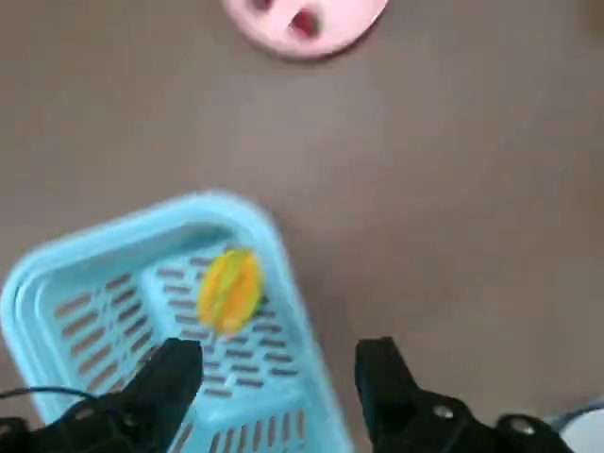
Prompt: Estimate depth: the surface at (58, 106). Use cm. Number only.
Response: 43.7

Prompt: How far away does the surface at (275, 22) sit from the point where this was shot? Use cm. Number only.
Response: 41.7

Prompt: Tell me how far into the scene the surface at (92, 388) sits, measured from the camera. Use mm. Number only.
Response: 334

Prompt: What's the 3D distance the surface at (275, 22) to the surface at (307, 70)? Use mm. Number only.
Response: 63

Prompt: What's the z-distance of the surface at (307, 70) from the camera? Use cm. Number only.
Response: 43.5

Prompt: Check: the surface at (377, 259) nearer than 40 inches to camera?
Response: Yes.

